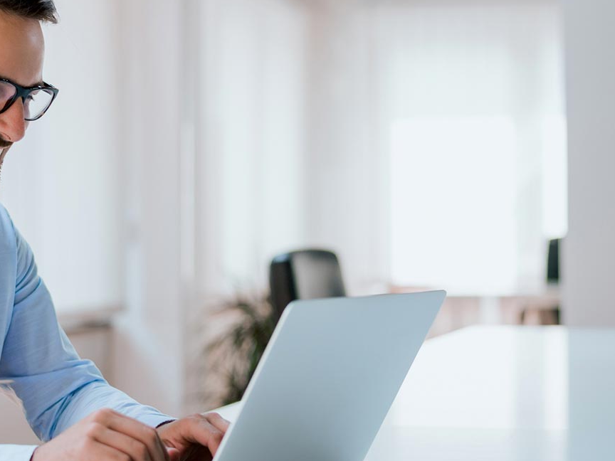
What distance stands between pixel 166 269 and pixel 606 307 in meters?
1.92

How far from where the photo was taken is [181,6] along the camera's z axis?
464cm

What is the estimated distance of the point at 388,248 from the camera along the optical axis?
6458 millimetres

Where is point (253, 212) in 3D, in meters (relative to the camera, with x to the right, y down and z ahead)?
(-0.30, -0.10, 5.73)

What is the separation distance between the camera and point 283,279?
301 cm

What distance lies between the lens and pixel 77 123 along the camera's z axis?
4.39 m

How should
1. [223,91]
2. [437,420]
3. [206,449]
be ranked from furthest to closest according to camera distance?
[223,91] > [437,420] > [206,449]

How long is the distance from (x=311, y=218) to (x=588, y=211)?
2923mm

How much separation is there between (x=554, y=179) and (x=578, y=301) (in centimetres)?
240

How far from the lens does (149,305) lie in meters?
4.72

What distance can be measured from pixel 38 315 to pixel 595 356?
1244 mm

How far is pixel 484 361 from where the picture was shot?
223cm

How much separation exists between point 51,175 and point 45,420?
2831 mm

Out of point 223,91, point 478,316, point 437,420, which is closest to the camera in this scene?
point 437,420

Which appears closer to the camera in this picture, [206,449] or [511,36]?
[206,449]

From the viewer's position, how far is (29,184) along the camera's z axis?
4087mm

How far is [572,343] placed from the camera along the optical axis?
2.61m

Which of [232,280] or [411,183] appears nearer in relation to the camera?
[232,280]

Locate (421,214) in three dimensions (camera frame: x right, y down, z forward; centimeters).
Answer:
(70, -10, 643)

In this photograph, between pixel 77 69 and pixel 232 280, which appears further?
pixel 232 280

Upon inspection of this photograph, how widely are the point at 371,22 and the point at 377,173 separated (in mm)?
958

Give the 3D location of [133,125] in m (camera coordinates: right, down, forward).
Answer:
(-0.80, -0.48, 4.70)

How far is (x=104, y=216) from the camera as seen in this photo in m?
4.65
